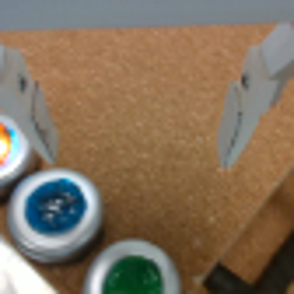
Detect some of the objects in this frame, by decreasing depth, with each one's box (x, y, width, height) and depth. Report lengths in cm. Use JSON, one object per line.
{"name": "black plastic part", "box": [203, 266, 53, 28], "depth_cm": 35.1}
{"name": "silver jar with blue lid", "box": [0, 116, 38, 84], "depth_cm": 28.6}
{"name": "silver jar with blue lid", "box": [7, 168, 95, 94], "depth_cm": 26.0}
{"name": "silver jar with blue lid", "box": [84, 238, 98, 56], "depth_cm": 25.1}

